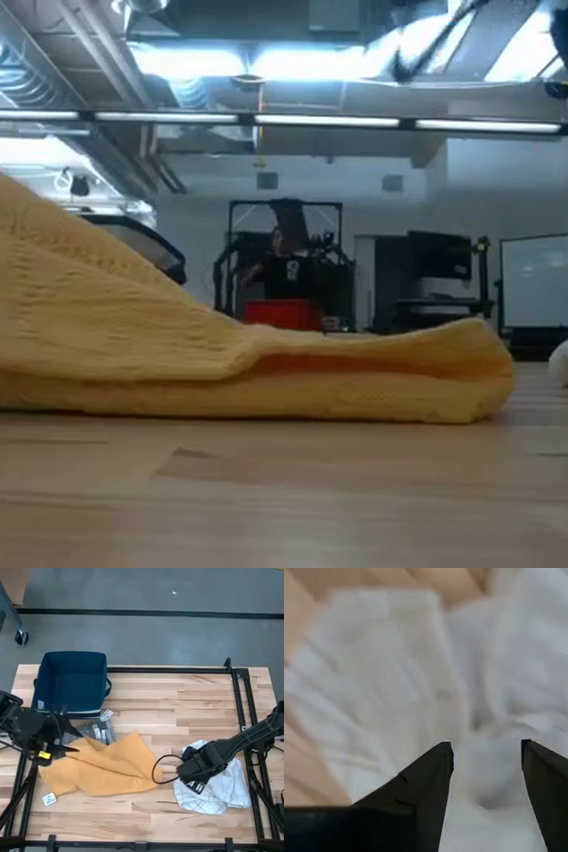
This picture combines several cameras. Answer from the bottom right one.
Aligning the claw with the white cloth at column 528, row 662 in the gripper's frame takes 3.1 centimetres right and 2.5 centimetres up.
